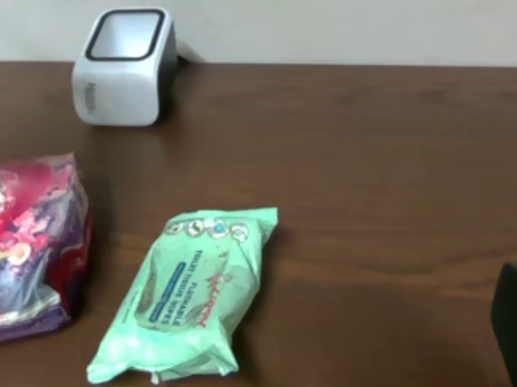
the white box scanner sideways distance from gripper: 9.9 centimetres to the left
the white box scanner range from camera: 47.2 centimetres
